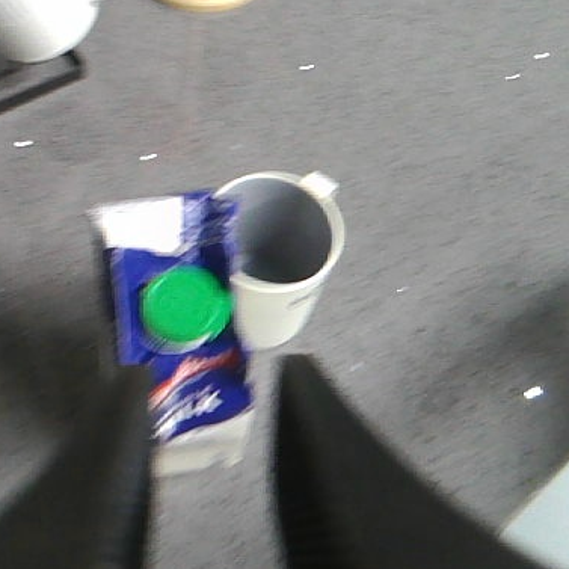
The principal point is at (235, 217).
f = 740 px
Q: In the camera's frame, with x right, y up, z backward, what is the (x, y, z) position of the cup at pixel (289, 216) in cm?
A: (3.5, 0.0, -48.1)
